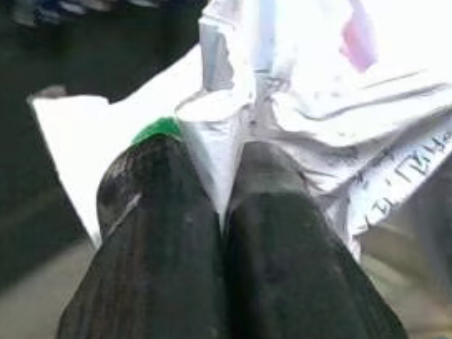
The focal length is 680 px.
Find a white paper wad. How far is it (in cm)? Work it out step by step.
Pixel: (354, 52)
Endpoints: (208, 7), (378, 220)
Size in pixels = sqrt((378 - 208)^2 + (220 - 7)^2) = 273 px
Real size ≈ 4.7 cm
Depth = focal length * real size / size in pixels = 680 * 4.7 / 273 = 11.7 cm
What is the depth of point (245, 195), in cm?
7.7
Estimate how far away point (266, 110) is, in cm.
10.4
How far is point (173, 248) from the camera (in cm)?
6.6
